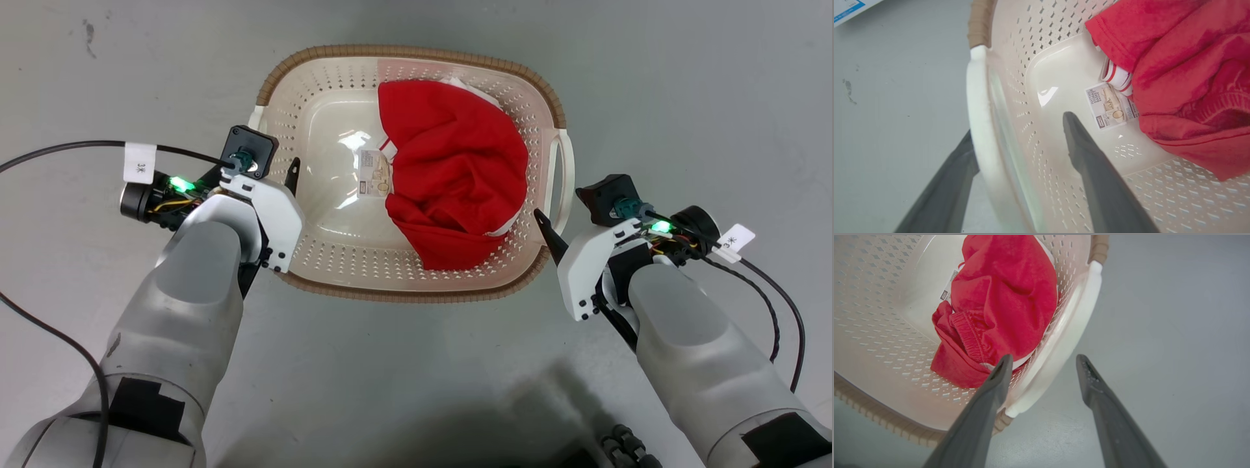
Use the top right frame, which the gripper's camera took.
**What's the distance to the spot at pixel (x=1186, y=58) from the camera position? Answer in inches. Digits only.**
7.7

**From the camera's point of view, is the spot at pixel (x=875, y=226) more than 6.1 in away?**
yes

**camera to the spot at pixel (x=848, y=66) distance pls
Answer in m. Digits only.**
0.257

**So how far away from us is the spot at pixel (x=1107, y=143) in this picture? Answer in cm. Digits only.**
26.6

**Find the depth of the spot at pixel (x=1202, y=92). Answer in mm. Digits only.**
195

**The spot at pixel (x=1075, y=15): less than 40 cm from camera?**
yes

